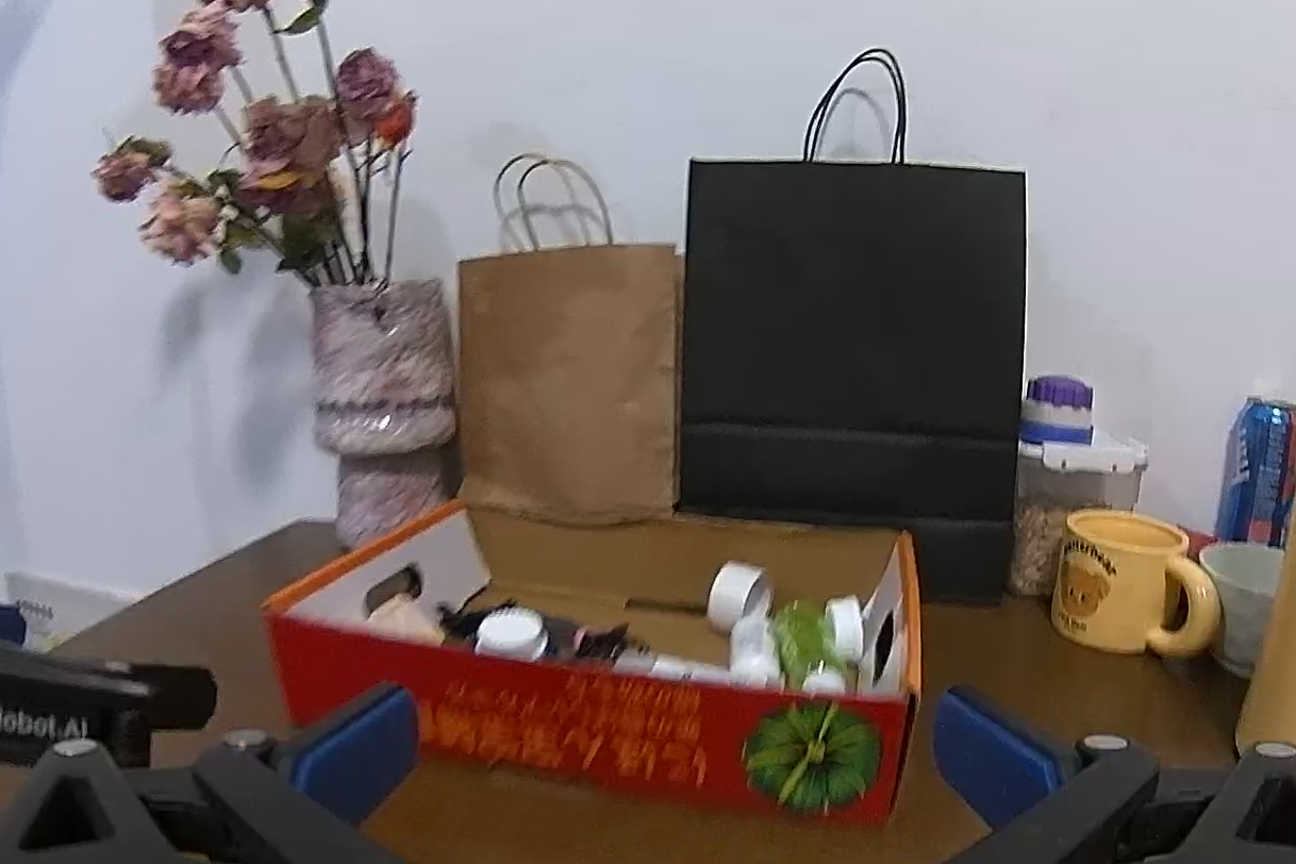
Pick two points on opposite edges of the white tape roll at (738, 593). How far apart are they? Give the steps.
True size ≈ 4.5 cm
Edges: (706, 607), (767, 577)
Apparent size = √((767 − 706)² + (607 − 577)²) = 68 px
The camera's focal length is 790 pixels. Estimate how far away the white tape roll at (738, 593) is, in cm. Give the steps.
Distance = focal length × true size ÷ apparent size = 790 × 4.5 ÷ 68 = 52.3 cm
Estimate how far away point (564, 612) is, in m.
0.56
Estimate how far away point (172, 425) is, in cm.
83.4
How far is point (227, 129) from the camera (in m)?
0.72
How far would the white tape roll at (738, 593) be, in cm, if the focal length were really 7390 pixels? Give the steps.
Distance = focal length × true size ÷ apparent size = 7390 × 4.5 ÷ 68 = 489.0 cm
